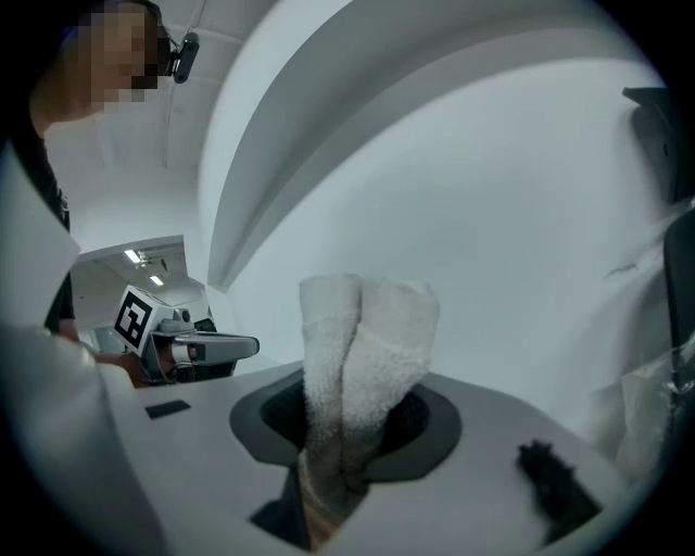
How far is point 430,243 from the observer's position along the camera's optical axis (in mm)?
256

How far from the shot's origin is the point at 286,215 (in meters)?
0.499

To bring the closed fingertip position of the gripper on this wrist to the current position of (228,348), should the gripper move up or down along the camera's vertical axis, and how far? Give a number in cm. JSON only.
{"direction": "down", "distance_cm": 2.9}

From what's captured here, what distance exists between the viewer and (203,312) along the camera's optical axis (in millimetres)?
5042

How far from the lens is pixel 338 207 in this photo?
363 millimetres

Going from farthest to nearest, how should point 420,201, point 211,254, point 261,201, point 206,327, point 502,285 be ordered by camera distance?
point 206,327
point 211,254
point 261,201
point 420,201
point 502,285

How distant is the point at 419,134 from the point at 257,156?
0.421m

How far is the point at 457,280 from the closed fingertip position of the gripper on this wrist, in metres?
0.231

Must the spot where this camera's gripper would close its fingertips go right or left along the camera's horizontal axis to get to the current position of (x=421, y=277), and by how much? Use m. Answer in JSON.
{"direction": "right", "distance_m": 0.136}

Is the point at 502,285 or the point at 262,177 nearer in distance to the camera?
the point at 502,285

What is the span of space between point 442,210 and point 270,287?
0.668 m

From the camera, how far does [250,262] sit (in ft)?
2.571

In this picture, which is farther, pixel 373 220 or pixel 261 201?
pixel 261 201

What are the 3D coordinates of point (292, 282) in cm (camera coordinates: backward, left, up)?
(-54.4, 19.3, -1.3)

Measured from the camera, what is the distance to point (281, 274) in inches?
22.86

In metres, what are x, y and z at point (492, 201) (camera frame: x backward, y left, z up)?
(-0.182, -0.211, 0.114)

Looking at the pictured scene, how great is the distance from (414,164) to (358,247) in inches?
7.59

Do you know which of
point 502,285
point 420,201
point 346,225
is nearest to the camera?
point 502,285

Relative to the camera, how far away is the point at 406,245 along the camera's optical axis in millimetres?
284

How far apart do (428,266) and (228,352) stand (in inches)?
12.53

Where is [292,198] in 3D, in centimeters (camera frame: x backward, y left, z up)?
(-46.2, 17.4, 25.0)

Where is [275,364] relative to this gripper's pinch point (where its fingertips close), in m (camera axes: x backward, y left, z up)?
(-0.707, 0.406, -0.425)

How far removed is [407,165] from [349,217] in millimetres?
159

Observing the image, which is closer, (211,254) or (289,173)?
(289,173)

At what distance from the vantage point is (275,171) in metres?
0.457

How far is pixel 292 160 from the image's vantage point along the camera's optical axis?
1.414ft

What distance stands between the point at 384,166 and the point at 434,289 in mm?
247
